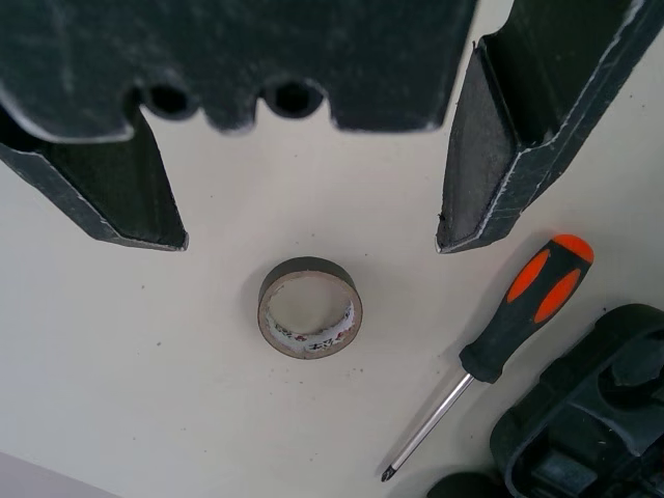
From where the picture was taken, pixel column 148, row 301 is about 21.3 cm away.
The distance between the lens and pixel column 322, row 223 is 20.7 cm.
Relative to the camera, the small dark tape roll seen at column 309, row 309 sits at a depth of 22.2 cm.
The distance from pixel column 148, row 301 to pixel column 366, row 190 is 12.4 cm.
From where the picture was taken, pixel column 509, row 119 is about 6.0 cm away.
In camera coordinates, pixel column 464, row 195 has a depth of 8.2 cm.
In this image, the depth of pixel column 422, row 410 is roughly 25.9 cm.
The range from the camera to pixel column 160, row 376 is 23.1 cm.
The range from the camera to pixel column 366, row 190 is 20.3 cm.
